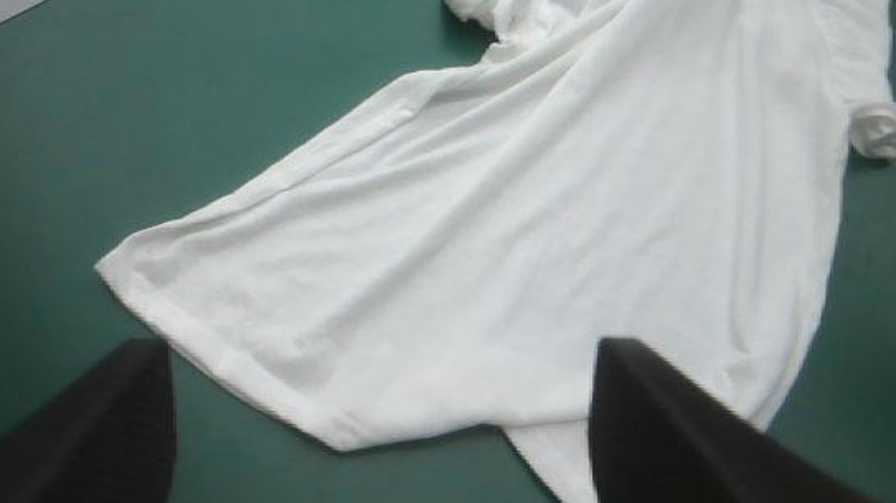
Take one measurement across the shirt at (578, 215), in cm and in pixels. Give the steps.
Real span ~ 31.7 cm
Edges: (447, 68), (766, 426)
Span in the image = sqrt((766 - 447)**2 + (426 - 68)**2) = 480 px
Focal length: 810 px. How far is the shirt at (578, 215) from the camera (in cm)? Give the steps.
Distance from the camera = focal length * real span / span in the image = 810 * 31.7 / 480 = 53.5 cm
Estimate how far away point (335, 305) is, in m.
0.519
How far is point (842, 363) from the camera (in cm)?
50.5
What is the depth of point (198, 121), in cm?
60.3
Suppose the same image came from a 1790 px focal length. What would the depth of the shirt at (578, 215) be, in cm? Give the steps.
Distance from the camera = focal length * real span / span in the image = 1790 * 31.7 / 480 = 118.2 cm
